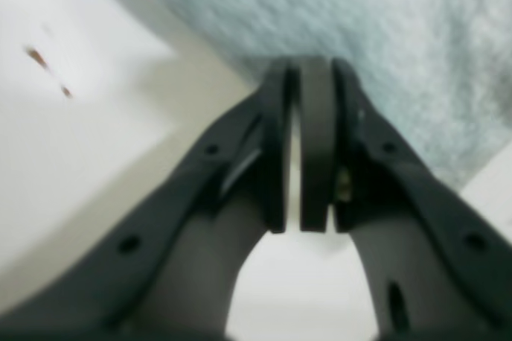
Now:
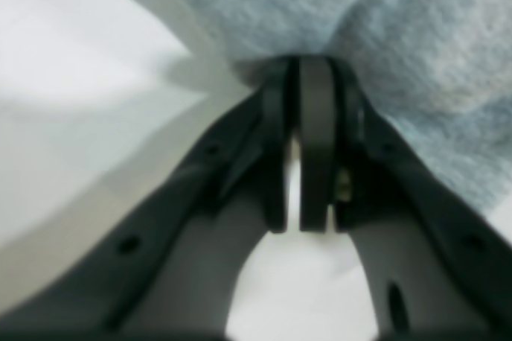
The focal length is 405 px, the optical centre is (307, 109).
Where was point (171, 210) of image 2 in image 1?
on the gripper
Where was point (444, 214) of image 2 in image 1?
on the gripper
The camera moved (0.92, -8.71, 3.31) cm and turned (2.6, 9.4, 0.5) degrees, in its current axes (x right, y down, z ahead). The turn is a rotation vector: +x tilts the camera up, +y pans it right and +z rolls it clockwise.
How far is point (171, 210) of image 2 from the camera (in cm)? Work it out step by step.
Match in image 1: it moves with the camera, so can't triangulate
Estimated depth: about 6.8 cm
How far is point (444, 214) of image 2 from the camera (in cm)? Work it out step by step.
Match in image 1: it moves with the camera, so can't triangulate
Estimated depth: about 6.8 cm
